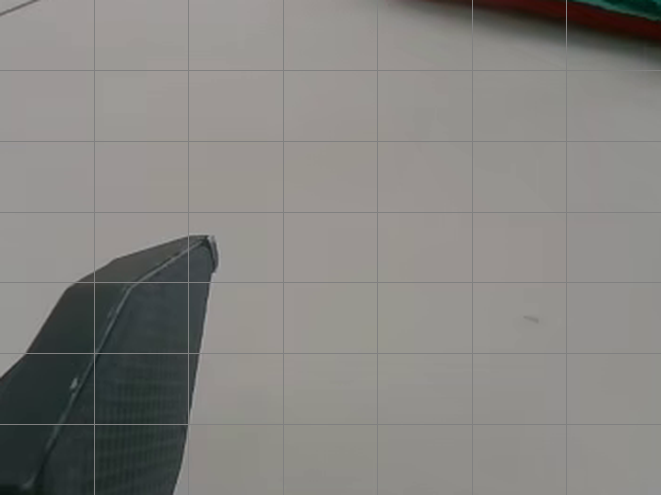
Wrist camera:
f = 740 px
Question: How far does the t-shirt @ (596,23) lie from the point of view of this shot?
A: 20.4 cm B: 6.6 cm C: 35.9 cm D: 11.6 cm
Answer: C

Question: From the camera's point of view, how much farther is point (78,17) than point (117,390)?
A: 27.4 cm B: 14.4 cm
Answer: A

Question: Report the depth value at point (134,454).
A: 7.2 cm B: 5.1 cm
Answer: A

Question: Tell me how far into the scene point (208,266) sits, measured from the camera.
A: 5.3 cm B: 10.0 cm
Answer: B

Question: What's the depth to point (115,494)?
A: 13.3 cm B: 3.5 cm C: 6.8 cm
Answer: C

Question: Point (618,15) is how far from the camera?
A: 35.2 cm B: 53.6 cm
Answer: A

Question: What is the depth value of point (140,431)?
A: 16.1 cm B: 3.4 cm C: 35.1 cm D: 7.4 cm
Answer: D

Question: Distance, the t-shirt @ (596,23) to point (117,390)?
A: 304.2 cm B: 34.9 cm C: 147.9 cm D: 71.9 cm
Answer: B

